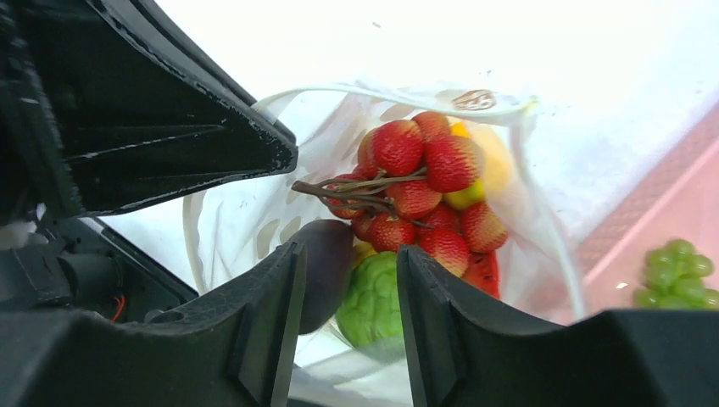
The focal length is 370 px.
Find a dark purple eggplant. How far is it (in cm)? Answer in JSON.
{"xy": [331, 275], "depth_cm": 19.4}
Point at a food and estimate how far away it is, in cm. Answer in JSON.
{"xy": [368, 317], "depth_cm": 23.2}
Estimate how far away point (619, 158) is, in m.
0.338
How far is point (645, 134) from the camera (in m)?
0.335
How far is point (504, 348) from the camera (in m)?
0.048
